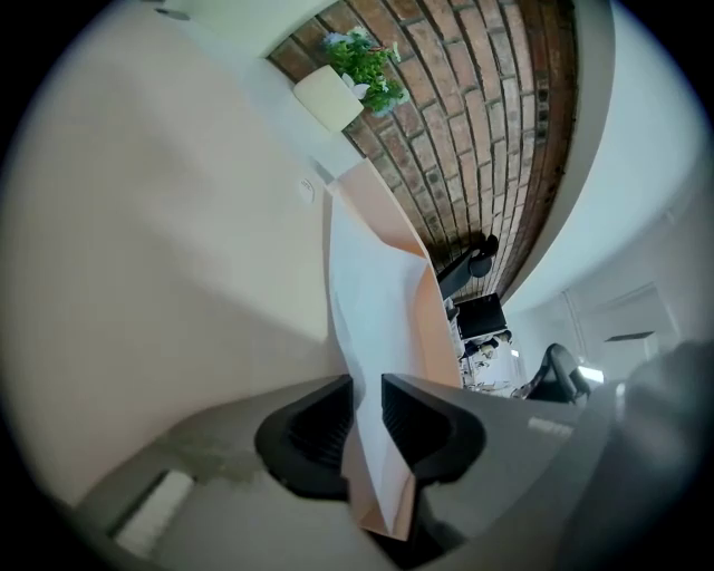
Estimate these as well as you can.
the point at (298, 236) distance from the point at (453, 380) (mm) = 262
the point at (222, 293) range from camera (mm) = 66
range the point at (257, 166) to the point at (417, 193) (mm) = 539
the point at (257, 166) distance from lens (mm) = 97
the point at (351, 174) z distance from camera (mm) = 158
